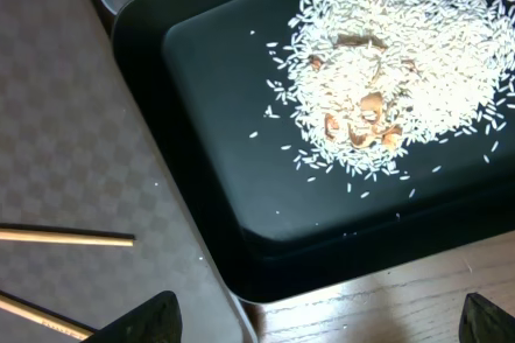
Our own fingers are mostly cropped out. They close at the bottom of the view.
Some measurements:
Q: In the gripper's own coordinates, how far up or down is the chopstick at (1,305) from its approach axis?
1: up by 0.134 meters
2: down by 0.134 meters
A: 2
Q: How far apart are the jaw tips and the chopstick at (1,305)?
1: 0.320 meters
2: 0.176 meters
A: 1
